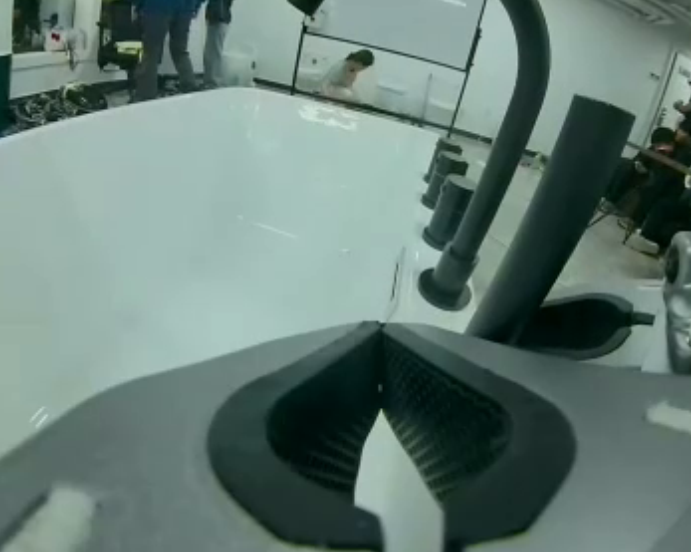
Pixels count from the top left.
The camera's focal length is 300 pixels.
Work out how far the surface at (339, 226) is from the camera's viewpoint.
39.6 inches.

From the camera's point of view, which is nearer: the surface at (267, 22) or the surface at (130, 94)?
The surface at (130, 94).

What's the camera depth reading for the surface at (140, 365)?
25.5 inches.

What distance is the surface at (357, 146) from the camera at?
35.3 inches.

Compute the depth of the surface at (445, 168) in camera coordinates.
15.1 inches.

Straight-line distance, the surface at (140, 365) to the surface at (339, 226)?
27.1 inches.

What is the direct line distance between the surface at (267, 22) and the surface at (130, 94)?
90.5 inches.

